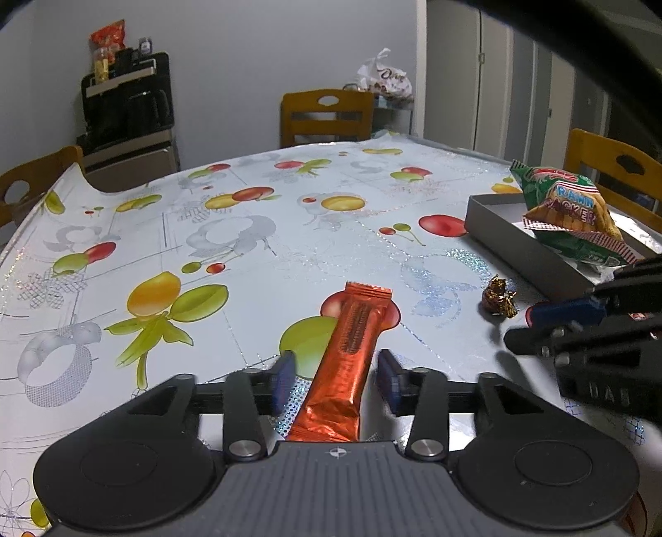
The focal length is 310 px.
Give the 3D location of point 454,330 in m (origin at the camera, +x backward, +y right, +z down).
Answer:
(-0.196, 0.077, 0.032)

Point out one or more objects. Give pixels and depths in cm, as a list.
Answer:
- candy (499, 295): 19.8 cm
- grey box (530, 252): 22.4 cm
- dark cabinet (128, 124): 88.6 cm
- orange snack bar (356, 331): 16.7 cm

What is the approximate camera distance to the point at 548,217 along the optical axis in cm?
19.4

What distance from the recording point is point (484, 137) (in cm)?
213.2

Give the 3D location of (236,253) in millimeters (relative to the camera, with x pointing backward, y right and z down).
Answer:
(-282, -97, -27)

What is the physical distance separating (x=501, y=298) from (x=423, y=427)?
0.162 meters

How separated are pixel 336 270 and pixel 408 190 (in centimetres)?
22.9

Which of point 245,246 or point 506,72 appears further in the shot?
point 506,72

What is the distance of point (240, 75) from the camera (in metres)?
1.106

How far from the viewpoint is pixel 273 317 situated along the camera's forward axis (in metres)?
0.210

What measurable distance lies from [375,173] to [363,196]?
0.384 ft

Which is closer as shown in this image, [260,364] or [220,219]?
[260,364]

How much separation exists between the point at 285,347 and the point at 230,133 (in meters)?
1.355

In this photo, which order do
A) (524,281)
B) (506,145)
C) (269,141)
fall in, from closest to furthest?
(524,281), (269,141), (506,145)

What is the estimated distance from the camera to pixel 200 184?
18.88 inches

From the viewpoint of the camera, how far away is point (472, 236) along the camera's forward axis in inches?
12.04

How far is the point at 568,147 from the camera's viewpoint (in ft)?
2.124

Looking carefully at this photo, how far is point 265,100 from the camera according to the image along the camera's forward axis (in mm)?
1226
